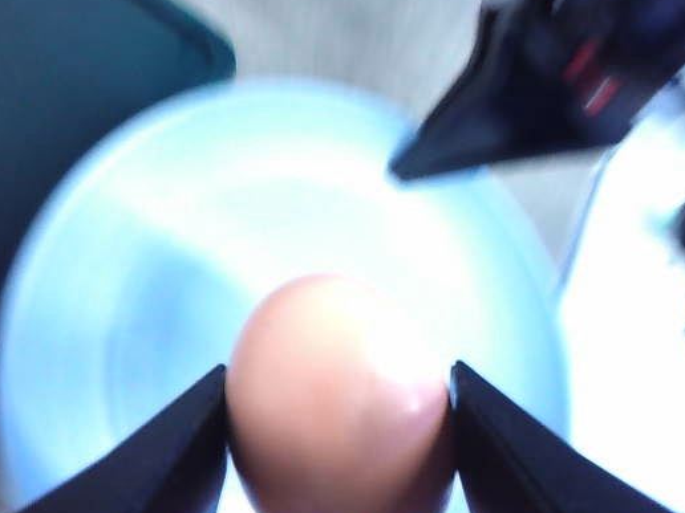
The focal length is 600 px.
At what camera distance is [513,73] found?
0.667 ft

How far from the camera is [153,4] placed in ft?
1.028

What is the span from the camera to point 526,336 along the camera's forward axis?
24.2cm

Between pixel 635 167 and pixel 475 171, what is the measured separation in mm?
240

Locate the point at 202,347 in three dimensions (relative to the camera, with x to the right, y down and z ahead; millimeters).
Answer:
(-52, 34, 227)

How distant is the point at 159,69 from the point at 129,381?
0.539ft

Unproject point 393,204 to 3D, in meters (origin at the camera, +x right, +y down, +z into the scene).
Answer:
(0.021, -0.022, 0.251)

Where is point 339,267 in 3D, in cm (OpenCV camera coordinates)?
(-0.1, 0.4, 24.9)

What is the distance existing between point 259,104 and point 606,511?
0.179 meters

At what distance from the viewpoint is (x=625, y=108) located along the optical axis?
19.8cm

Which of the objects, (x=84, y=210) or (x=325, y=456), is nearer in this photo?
(x=325, y=456)

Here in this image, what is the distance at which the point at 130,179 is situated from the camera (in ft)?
0.690

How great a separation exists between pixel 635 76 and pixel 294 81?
0.627ft

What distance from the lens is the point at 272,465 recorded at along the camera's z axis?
9.7 centimetres

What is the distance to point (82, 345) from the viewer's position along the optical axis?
20.7cm

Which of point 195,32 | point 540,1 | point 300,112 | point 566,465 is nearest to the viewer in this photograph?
point 566,465

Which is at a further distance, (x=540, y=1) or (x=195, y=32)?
(x=195, y=32)

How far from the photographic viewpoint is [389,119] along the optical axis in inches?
9.00

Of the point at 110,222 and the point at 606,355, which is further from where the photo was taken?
the point at 606,355

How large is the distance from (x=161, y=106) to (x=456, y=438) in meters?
0.238

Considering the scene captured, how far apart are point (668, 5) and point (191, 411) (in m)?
0.179

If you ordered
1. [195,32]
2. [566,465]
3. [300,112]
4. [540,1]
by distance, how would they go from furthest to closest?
1. [195,32]
2. [300,112]
3. [540,1]
4. [566,465]

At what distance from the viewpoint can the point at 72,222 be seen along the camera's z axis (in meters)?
0.200
